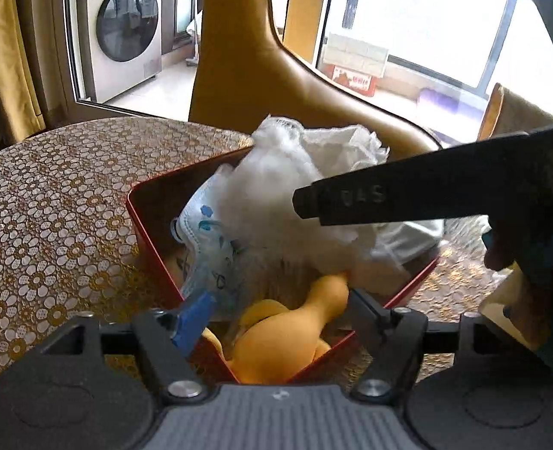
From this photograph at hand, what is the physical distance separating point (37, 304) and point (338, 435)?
0.27 metres

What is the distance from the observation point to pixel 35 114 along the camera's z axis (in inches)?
43.54

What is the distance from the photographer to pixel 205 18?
0.58m

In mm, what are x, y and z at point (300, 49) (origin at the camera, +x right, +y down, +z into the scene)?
(64, -474, 779)

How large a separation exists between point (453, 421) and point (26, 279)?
0.31 meters

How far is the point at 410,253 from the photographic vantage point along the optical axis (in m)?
0.21

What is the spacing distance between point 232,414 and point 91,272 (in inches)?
9.39

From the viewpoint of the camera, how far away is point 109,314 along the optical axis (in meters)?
0.22

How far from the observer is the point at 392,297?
0.21 metres

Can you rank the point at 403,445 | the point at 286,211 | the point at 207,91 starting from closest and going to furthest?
the point at 403,445 → the point at 286,211 → the point at 207,91

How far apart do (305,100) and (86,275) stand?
0.52 metres

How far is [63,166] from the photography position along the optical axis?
0.33 metres

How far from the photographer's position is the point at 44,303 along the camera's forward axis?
0.21m

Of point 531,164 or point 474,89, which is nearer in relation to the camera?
point 531,164

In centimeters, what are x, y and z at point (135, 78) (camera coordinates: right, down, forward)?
(-83.2, -84.9, 161.2)

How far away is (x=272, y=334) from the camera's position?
0.556 feet

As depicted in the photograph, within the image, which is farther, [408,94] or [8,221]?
[408,94]

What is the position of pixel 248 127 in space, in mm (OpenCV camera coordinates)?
(-62, -211, 678)

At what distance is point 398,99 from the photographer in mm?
2005

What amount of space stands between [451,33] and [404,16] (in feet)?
1.18

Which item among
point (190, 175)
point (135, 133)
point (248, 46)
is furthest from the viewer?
point (248, 46)

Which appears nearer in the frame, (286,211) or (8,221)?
(286,211)

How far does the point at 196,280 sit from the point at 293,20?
2.588 ft
